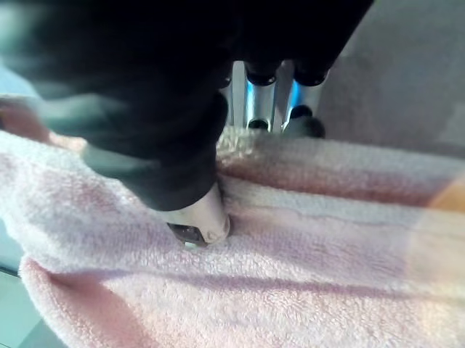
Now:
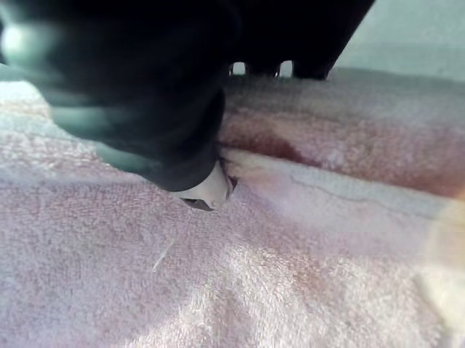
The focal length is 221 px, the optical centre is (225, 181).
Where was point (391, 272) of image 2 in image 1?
out of view
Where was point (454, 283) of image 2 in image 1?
out of view
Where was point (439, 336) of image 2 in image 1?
out of view
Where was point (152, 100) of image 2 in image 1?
on the gripper
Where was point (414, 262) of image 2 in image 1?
out of view
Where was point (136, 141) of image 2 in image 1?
on the gripper
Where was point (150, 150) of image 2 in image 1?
on the gripper
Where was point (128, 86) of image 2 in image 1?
on the gripper
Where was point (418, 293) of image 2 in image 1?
out of view
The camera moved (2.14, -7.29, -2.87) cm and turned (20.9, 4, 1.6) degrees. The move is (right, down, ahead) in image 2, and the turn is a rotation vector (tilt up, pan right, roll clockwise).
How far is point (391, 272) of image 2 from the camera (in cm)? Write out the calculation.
In image 1: out of view, so can't triangulate
Depth by eye ≈ 14.9 cm
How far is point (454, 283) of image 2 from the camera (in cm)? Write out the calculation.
In image 1: out of view, so can't triangulate
Depth by eye ≈ 14.2 cm
